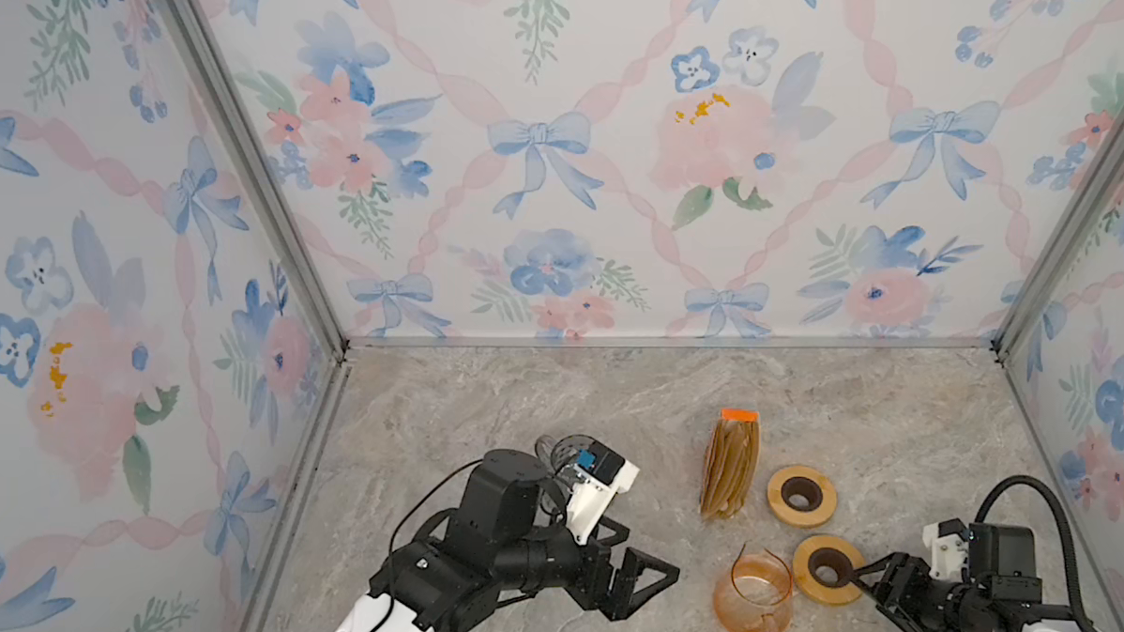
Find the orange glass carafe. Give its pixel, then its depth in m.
(748, 607), 0.952 m
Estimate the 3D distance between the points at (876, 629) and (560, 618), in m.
0.414
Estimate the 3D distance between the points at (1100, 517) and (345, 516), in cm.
111.1
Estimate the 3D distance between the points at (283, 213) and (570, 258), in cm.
43.7
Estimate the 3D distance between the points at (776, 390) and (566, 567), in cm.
64.3
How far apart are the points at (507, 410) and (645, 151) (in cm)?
45.8
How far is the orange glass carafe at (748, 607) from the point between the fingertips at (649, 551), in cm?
28.1
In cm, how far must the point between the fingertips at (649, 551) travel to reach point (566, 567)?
11.8
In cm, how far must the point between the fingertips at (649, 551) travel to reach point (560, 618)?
24.9
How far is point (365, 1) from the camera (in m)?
0.860
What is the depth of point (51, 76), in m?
0.654
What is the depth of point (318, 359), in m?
1.247
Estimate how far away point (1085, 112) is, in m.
0.968
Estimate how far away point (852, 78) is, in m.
0.933
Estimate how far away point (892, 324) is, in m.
1.271
